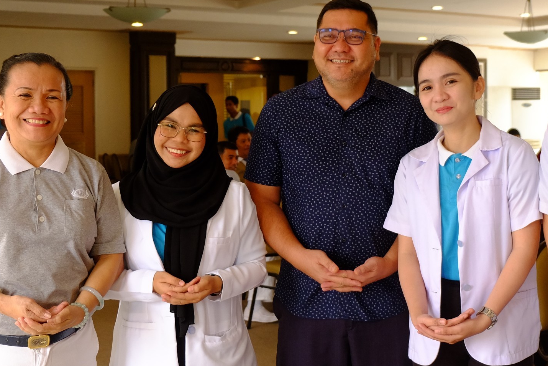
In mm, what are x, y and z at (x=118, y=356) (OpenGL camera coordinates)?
(-469, -529, -2431)

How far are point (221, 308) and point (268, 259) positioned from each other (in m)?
3.28

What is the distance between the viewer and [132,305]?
2.43 metres

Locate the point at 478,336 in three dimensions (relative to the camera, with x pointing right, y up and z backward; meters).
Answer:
(0.58, -0.44, -2.16)

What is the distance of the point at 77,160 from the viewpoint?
7.74ft

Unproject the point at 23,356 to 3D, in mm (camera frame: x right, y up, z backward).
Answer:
(-674, -468, -2185)

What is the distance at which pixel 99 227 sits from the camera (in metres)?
2.34

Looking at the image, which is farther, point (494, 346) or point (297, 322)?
point (297, 322)

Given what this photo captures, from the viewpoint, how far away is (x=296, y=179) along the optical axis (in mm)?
2603

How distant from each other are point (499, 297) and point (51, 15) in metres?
10.6

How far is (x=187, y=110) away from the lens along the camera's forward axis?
2.37m

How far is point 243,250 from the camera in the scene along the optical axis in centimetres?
250

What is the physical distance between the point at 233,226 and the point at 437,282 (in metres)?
0.66

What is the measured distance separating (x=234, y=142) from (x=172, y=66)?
6.77m

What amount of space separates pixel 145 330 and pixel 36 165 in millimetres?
586

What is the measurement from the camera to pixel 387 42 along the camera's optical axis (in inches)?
587

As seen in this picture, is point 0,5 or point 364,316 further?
point 0,5

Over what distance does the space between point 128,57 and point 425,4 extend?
212 inches

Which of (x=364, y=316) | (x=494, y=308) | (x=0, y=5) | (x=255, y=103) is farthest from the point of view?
(x=255, y=103)

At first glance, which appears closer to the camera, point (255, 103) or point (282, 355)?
point (282, 355)

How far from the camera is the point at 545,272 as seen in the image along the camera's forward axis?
137 inches

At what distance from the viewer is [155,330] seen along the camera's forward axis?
2387mm

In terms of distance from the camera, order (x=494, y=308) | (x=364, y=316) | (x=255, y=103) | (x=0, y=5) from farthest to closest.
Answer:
(x=255, y=103) → (x=0, y=5) → (x=364, y=316) → (x=494, y=308)
